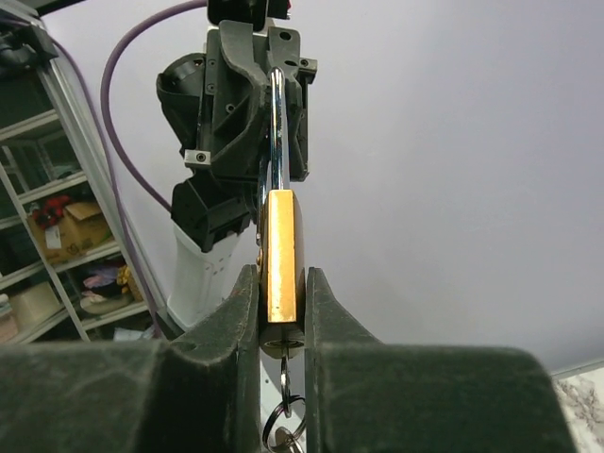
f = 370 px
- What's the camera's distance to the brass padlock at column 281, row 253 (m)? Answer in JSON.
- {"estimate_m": 0.113}
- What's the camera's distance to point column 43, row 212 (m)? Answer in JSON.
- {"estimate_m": 2.013}
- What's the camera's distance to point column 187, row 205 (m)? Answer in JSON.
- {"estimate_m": 0.351}
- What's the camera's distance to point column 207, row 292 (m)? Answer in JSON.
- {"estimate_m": 0.452}
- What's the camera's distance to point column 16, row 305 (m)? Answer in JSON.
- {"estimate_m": 2.038}
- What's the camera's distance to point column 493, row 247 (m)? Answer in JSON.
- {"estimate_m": 0.697}
